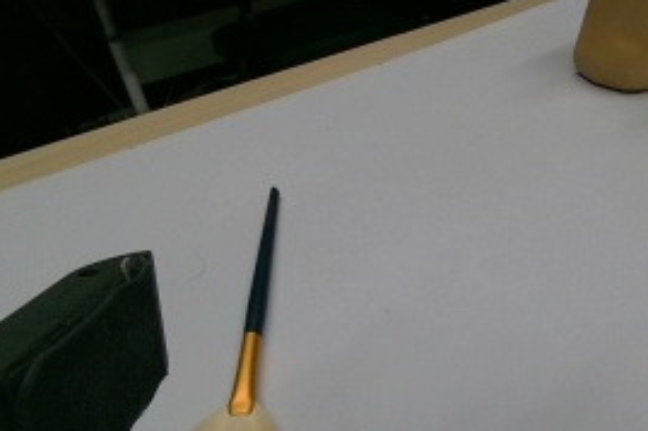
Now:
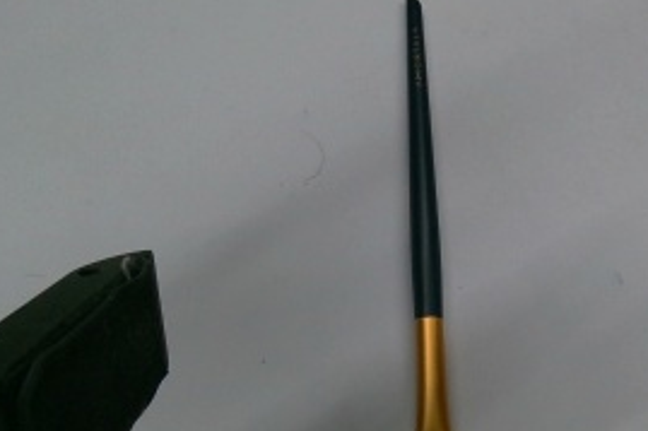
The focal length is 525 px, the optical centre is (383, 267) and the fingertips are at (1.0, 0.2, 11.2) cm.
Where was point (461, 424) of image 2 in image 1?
[266, 396]
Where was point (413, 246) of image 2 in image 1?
[250, 297]
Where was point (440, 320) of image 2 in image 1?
[259, 335]
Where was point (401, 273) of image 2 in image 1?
[240, 315]
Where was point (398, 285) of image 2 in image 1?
[239, 324]
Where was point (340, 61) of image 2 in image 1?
[225, 221]
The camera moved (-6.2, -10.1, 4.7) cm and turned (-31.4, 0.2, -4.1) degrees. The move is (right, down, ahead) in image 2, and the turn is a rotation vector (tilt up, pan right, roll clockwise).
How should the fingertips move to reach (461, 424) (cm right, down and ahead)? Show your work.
Match in image 1: (266, 396)
Lens distortion: small
Corrected for the turn = (266, 396) rotated by (31.4, -0.2, 4.1) degrees = (263, 91)
Shift in y = 91 - 424 = -333 px
Pixels from centre = 91 - 267 = -176 px
Depth = (focal length × move down - pixels from centre × move ahead) / shift = (525 × (-10.1) - (-176) × 4.7) / (-333) = (-5302.5 - (-827.2)) / (-333) = -4475.3 / (-333) = 13.4 cm
Right of the camera = (x - centre x) × depth / focal length = (461 - 383) × 13.4 / 525 = 2.0 cm
Down from the camera = (y - centre y) × depth / focal length = (424 - 267) × 13.4 / 525 = 4.0 cm
Offset = (right, down, depth) - fingertips = (2.0, 4.0, 13.4) - (1.0, 0.2, 11.2) = (1.0, 3.8, 2.2) cm
Between the fingers? no
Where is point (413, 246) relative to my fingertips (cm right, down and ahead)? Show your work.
Match in image 1: (250, 297)
Lens distortion: small
Corrected for the turn = (250, 297) rotated by (31.4, -0.2, 4.1) degrees = (239, -26)
Shift in y = -26 - 246 = -272 px
Pixels from centre = -26 - 267 = -293 px
Depth = (focal length × move down - pixels from centre × move ahead) / shift = (525 × (-10.1) - (-293) × 4.7) / (-272) = (-5302.5 - (-1377.1)) / (-272) = -3925.4 / (-272) = 14.4 cm
Right of the camera = (x - centre x) × depth / focal length = (413 - 383) × 14.4 / 525 = 0.8 cm
Down from the camera = (y - centre y) × depth / focal length = (246 - 267) × 14.4 / 525 = -0.6 cm
Offset = (right, down, depth) - fingertips = (0.8, -0.6, 14.4) - (1.0, 0.2, 11.2) = (-0.2, -0.8, 3.2) cm
Between the fingers? no
